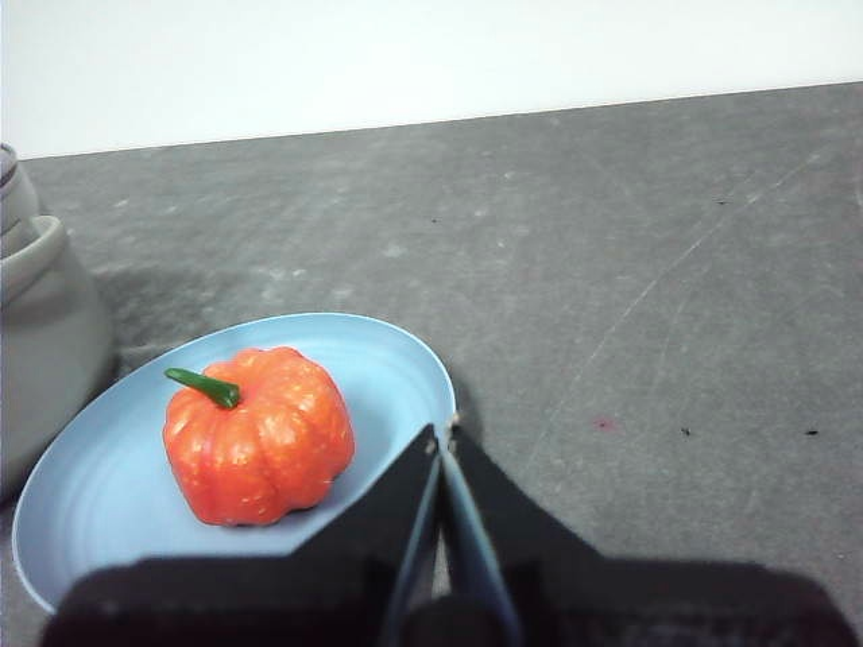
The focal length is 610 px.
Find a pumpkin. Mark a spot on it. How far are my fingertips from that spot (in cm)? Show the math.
Where the fingertips would meet: at (441, 438), depth ≈ 13.4 cm
Pumpkin: at (259, 434), depth ≈ 24.5 cm
Forward = object depth - fingertip depth = 24.5 - 13.4 = 11.1 cm
Right of the fingertips ≈ -7.3 cm
Down from the fingertips ≈ 2.0 cm
Straight-line distance = √(forward² + right² + down²) = √(11.1² + (-7.3)² + 2.0²) = 13.4 cm
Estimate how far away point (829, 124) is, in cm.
55.6
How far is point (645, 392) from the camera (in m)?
0.306
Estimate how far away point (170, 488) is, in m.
0.297
